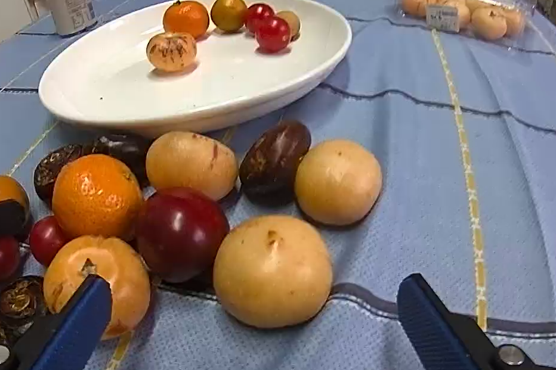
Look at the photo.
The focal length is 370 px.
- breadth of the speckled tan fruit at (274, 263) (centimetres): 4
- depth of the speckled tan fruit at (274, 263) (centimetres): 12
- depth reading for the dark fruit at (181, 228) (centimetres): 14
